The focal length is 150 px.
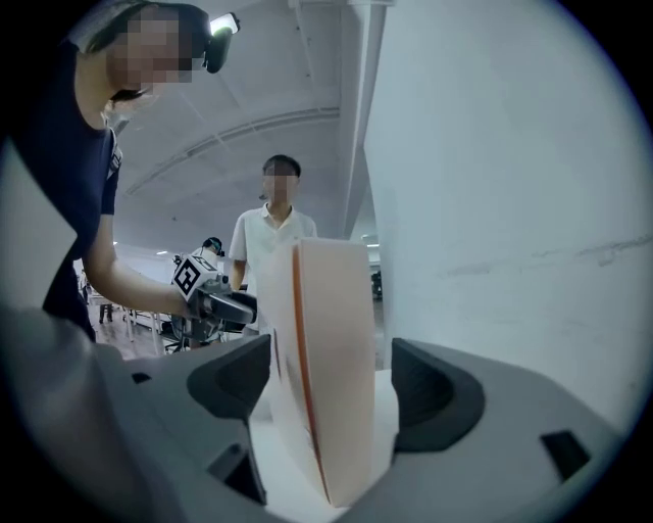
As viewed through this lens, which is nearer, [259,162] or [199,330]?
[199,330]

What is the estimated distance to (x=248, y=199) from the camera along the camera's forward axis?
391.6 cm

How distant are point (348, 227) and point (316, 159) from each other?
1.682 m

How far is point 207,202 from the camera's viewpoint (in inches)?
141.52

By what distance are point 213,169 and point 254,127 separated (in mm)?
1526

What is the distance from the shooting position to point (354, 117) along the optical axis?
1246mm

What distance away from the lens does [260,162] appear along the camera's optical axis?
2796 mm

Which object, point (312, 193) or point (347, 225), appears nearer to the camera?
point (347, 225)

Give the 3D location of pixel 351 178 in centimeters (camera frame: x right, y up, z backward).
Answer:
(25.2, 95.7, -165.0)

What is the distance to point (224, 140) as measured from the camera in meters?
1.955

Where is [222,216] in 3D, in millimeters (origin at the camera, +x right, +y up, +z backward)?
(-3456, 1444, -4285)

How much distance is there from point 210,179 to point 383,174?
400.4 cm

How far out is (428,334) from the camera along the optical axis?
452 millimetres

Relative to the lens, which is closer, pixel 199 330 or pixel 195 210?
pixel 199 330

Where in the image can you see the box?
(333, 358)

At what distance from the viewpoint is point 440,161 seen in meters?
0.327

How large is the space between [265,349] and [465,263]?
0.420 m

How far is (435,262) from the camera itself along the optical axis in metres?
0.423
